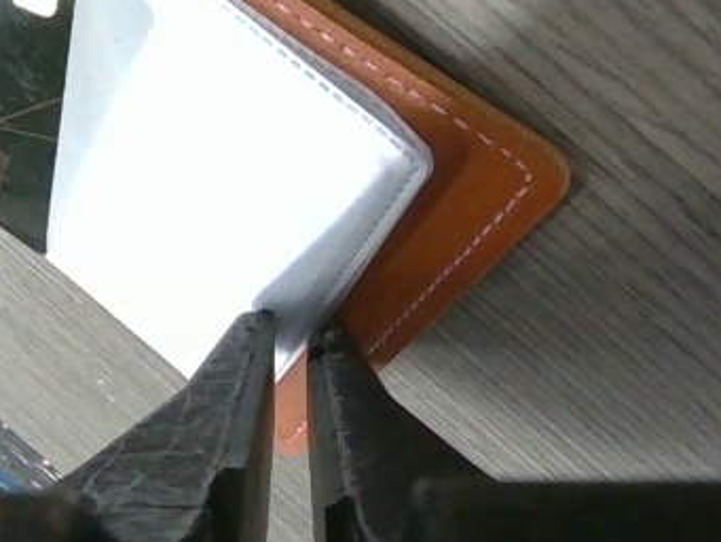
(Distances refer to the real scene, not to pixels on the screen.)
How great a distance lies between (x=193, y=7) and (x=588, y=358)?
69 mm

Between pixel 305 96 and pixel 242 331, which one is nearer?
pixel 305 96

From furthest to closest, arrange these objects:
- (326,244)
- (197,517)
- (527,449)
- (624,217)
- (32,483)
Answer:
(32,483), (527,449), (326,244), (624,217), (197,517)

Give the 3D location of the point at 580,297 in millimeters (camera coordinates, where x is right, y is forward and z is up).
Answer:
(28, 118, -3)

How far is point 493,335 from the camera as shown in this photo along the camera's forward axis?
133 millimetres

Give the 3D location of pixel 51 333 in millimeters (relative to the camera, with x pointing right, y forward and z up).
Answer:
(-80, 234, -16)

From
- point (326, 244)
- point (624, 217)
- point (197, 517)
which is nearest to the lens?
point (197, 517)

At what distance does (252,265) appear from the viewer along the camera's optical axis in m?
0.14

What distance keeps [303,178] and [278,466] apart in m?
0.11

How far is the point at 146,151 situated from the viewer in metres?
0.13

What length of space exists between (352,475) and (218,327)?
0.257 feet

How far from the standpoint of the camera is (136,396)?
0.23 metres

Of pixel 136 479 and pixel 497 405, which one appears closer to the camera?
pixel 136 479

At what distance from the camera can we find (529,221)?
108mm

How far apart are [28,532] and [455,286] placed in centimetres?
9.1

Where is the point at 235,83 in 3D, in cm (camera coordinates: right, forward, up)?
(-1.6, 11.3, 2.4)

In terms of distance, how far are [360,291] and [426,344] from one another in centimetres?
1.6

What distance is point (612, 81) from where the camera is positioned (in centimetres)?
9.3

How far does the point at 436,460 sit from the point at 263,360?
0.04 m

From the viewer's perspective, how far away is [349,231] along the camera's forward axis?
120 mm

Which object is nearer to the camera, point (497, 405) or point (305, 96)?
point (305, 96)

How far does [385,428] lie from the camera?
0.10m

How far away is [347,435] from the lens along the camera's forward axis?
0.10 meters
